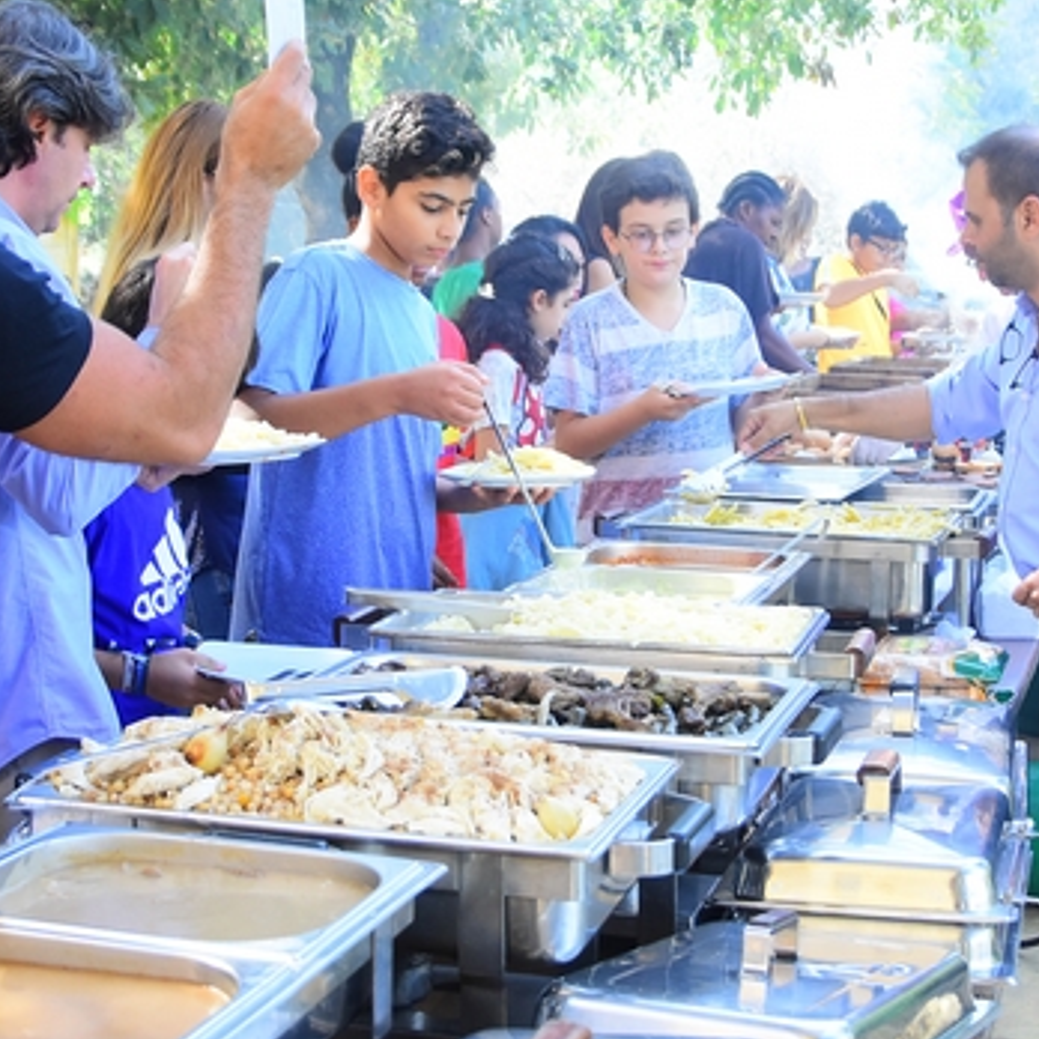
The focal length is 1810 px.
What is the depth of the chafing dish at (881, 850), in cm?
219.3
